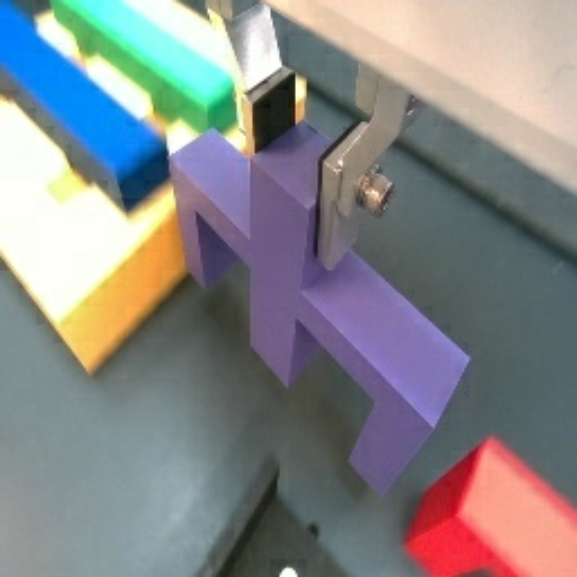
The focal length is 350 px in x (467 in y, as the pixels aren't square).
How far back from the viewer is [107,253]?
8.09 inches

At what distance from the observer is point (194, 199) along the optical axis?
18.8 cm

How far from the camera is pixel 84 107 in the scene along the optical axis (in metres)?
0.224

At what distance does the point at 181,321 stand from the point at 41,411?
0.306 ft

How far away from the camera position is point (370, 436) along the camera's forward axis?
0.525ft

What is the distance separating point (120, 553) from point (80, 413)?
0.069 metres

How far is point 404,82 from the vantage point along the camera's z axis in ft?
0.239

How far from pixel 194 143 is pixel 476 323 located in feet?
0.738

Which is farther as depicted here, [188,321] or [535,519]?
[188,321]

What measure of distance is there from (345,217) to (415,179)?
9.87 inches

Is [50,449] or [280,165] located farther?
[50,449]

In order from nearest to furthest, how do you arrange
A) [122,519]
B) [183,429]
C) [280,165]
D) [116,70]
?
[280,165], [122,519], [183,429], [116,70]

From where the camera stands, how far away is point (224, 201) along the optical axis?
17.5cm

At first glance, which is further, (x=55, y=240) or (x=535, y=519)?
(x=55, y=240)

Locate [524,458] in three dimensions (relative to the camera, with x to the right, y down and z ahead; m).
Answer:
(0.154, 0.082, 0.222)

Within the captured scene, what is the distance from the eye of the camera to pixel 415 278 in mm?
283

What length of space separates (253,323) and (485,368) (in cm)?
17.3

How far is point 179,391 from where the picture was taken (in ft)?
0.746

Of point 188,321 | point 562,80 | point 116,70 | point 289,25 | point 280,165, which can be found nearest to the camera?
point 562,80

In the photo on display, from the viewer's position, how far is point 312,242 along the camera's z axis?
0.137 meters

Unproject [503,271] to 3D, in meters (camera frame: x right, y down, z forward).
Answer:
(0.186, -0.010, 0.293)

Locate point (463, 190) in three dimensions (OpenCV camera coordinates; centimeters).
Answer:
(17.4, -7.1, 33.6)

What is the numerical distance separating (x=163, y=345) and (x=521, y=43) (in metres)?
0.228
